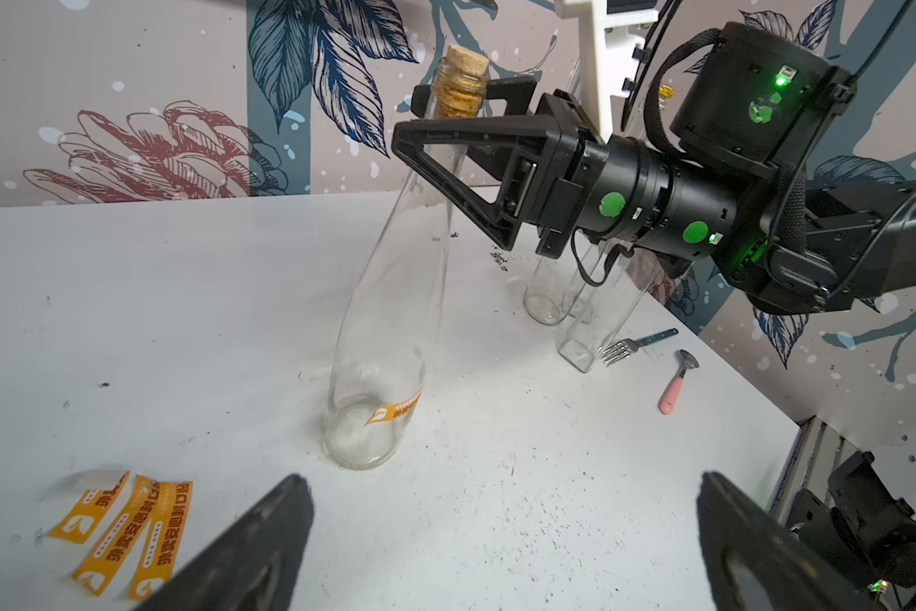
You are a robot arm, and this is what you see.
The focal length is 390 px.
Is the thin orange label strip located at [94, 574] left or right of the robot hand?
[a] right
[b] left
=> b
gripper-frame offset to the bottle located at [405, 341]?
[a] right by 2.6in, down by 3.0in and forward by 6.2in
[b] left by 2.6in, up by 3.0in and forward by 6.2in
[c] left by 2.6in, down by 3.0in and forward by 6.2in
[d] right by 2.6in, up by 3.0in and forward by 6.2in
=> c
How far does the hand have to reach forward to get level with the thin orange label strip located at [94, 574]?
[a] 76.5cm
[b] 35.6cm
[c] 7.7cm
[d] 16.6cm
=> c
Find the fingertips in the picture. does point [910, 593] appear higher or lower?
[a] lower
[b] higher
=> a
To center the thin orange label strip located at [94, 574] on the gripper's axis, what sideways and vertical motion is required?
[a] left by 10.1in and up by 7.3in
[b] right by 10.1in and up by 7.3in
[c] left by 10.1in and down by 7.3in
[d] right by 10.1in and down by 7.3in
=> c
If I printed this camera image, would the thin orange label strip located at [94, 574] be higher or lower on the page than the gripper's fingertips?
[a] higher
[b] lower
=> b
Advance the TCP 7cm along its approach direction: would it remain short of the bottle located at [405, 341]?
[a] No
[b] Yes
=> b
